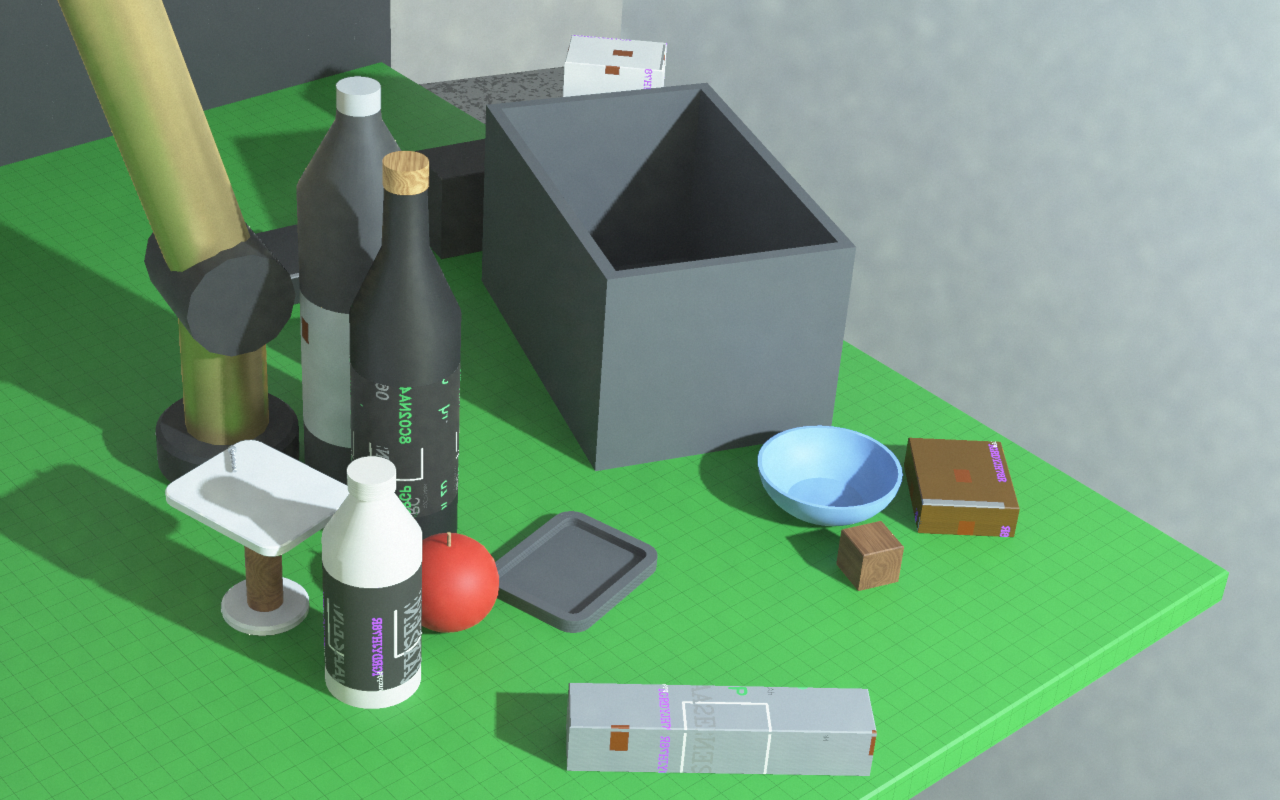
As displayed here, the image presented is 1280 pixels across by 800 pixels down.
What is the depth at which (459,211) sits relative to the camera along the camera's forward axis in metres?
1.824

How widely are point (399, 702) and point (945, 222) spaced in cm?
99.0

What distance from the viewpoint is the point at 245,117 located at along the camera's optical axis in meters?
2.055

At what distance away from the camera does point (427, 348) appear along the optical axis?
1380mm

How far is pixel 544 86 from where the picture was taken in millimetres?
4262

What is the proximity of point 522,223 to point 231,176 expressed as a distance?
0.407 m

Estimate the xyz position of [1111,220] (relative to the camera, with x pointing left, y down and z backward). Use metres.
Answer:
(-0.449, -0.171, -1.965)

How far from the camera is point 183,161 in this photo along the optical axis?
138.1cm

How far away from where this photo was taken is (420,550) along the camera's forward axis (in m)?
1.306

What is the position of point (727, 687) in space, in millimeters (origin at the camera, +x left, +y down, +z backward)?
(-56, 185, -1327)

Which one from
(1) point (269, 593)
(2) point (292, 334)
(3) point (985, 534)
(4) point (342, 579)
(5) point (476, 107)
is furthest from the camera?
(5) point (476, 107)

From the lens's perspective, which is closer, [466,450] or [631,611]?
[631,611]

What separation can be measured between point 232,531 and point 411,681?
152 mm

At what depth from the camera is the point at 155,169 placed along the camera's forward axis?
1.379m

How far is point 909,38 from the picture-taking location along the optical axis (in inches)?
82.16

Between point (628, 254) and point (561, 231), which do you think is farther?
point (628, 254)

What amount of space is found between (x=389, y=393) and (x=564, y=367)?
9.90 inches
